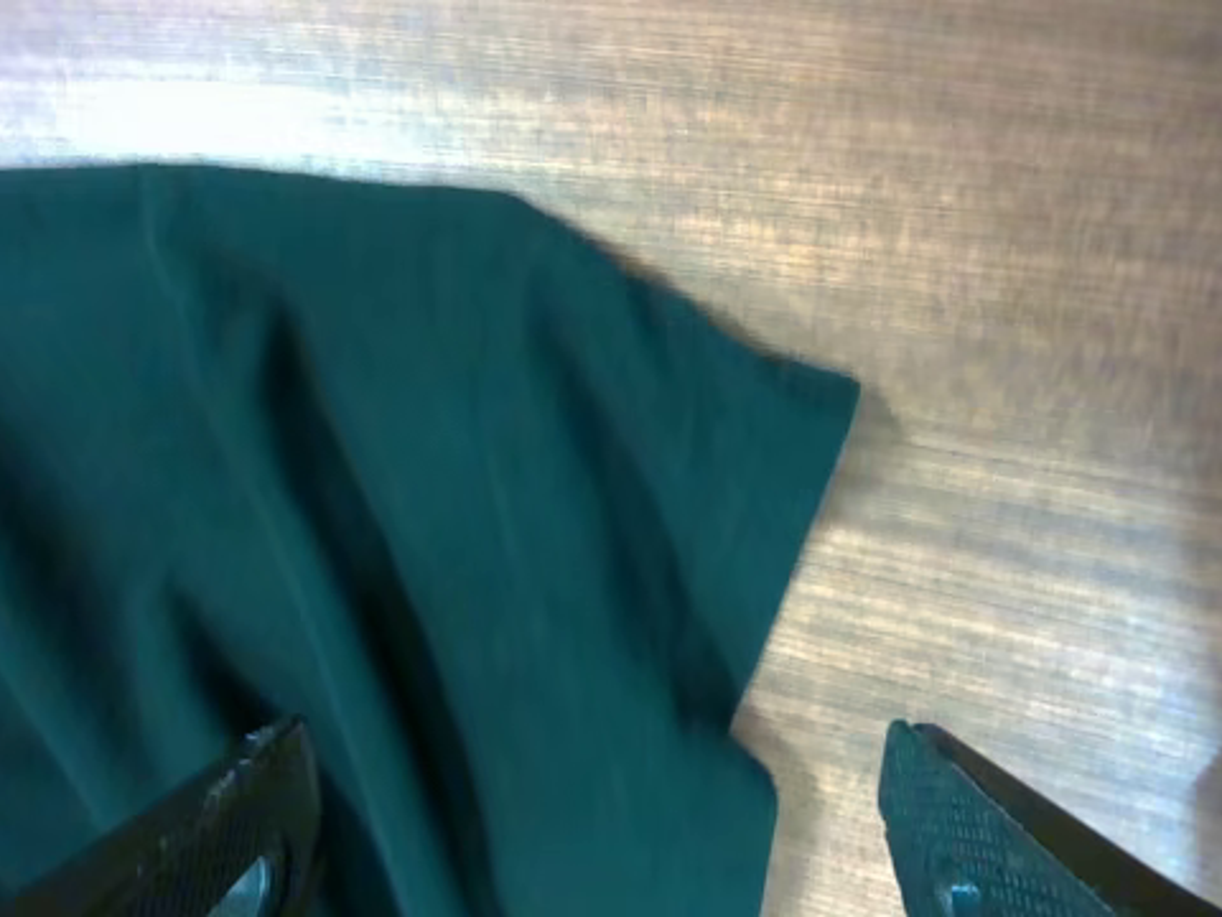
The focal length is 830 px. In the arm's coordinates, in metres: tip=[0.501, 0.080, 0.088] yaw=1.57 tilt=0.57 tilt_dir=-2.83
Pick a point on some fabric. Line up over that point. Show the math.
Fabric: at (283, 449)
Going straight down, the gripper lands at: (701, 658)
Error right in the image ≈ -0.106 m
Error up in the image ≈ 0.049 m
Image right, in the arm's axes = (cos(yaw), sin(yaw)) = (cos(1.57), sin(1.57)) = (0.001, 1.000)
Image up, in the arm's axes = (-sin(yaw), cos(yaw)) = (-1.000, 0.001)
Move = error right × image right + error up × image up = -0.106 × (0.001, 1.000) + 0.049 × (-1.000, 0.001) = (-0.049, -0.106) m
New position = tip + move = (0.501, 0.080) + (-0.049, -0.106) = (0.452, -0.026) m
Length of the move = √((-0.049)² + (-0.106)²) = 0.117 m
Lined up before the move (within 0.02 m)? 0.117 ≥ 0.02, so no
